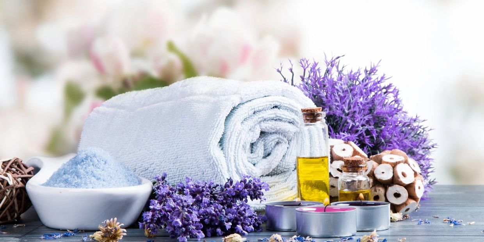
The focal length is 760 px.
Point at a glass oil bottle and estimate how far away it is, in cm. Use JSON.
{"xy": [313, 157], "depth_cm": 52.3}
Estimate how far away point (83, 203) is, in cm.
49.7
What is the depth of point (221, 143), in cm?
54.3
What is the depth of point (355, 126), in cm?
61.0
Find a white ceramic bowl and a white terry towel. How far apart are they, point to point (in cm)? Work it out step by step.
White ceramic bowl: at (82, 199), depth: about 49.5 cm
White terry towel: at (205, 130), depth: about 53.4 cm
Difference in the image plane: about 9.0 cm
Depth difference = 53.4 - 49.5 = 3.9 cm
Straight-line distance = sqrt(difference in the image plane^2 + depth difference^2) = sqrt(9.0^2 + 3.9^2) = 9.8 cm
